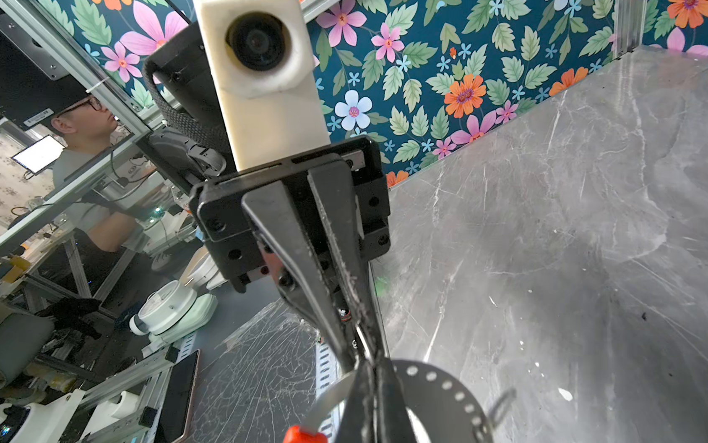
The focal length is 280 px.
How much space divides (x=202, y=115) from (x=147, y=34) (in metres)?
0.51

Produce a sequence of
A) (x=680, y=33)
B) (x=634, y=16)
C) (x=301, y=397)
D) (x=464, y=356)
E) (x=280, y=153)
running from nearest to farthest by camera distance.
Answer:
(x=280, y=153), (x=464, y=356), (x=301, y=397), (x=680, y=33), (x=634, y=16)

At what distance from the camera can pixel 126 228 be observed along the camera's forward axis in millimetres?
1162

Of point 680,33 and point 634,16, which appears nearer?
point 680,33

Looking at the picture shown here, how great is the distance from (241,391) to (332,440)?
55.4cm

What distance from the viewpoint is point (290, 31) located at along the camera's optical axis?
0.11 metres

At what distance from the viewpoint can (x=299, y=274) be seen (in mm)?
108

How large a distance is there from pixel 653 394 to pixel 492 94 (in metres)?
0.60

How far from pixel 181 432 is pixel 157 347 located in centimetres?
25.1

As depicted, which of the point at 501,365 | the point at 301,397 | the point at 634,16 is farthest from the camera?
the point at 634,16

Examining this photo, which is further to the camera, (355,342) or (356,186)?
(356,186)

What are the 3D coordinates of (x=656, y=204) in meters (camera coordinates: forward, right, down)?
(0.359, 0.417, -0.022)

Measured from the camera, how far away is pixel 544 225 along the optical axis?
1.398 ft

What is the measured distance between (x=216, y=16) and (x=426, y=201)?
538 millimetres

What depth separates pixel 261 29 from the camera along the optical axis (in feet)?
0.35

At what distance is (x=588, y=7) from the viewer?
1.861ft

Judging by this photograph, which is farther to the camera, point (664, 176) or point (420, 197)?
point (420, 197)

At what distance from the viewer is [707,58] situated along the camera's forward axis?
0.46 m

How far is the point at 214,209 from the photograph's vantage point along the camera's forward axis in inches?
5.26

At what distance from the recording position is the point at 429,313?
0.44m

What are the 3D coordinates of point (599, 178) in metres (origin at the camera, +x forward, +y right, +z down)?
(0.424, 0.395, -0.065)

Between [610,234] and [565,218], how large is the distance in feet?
0.20

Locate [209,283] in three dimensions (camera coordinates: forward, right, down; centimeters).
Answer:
(77.3, -37.2, 14.8)
